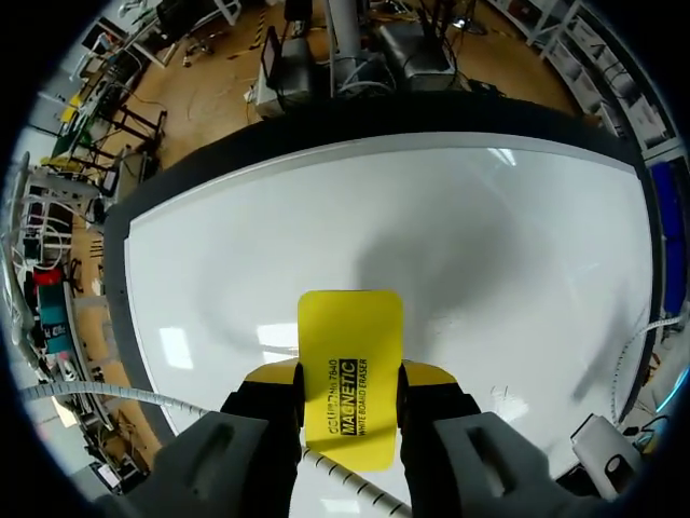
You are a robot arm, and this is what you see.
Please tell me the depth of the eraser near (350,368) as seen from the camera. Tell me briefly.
3.6 in.
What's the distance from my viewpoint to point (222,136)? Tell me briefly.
Roughly 40.1 in from the viewpoint.
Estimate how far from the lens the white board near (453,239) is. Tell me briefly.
It's about 6.4 in away.
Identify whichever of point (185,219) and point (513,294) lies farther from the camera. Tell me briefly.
My answer is point (185,219).
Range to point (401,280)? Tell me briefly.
6.6 in from the camera.
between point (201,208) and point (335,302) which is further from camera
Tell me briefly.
The more distant is point (201,208).
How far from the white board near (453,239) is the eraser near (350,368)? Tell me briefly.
Straight line: 4.9 in.
